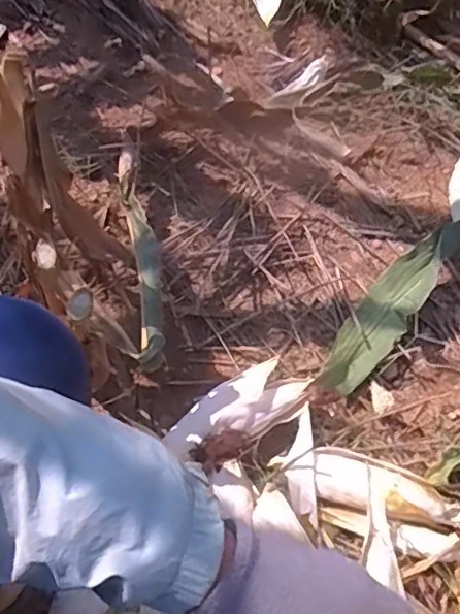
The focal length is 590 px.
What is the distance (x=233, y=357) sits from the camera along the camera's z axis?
0.827 meters

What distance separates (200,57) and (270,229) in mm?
424

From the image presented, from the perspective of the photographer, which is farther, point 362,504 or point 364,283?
point 364,283

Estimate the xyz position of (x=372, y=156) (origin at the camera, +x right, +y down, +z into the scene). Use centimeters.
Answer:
(24.9, -26.6, 105.4)

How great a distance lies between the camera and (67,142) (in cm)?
95.5

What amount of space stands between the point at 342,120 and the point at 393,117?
3.42 inches

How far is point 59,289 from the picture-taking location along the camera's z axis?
0.635 meters

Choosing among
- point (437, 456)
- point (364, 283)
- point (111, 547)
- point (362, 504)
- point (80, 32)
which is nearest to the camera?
point (111, 547)

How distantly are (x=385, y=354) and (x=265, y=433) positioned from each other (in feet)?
0.683

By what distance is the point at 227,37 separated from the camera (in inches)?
45.35

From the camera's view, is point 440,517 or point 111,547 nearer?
point 111,547

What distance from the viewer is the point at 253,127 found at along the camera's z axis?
1030 millimetres

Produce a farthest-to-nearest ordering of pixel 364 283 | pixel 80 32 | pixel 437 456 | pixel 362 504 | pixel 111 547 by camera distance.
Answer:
pixel 80 32 > pixel 364 283 > pixel 437 456 > pixel 362 504 > pixel 111 547

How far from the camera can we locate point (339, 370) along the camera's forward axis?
792 mm

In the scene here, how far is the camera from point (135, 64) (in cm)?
106.5

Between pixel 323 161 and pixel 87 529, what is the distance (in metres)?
0.885

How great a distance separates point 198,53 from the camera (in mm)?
1108

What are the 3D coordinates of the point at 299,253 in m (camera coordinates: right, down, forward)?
(0.104, -0.083, 0.913)

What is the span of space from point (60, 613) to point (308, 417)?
1.170 feet

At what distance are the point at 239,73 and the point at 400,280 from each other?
0.525 m

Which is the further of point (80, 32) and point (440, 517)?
point (80, 32)

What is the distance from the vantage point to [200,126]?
971mm

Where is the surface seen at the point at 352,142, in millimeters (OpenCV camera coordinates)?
(217, -295, 1068)
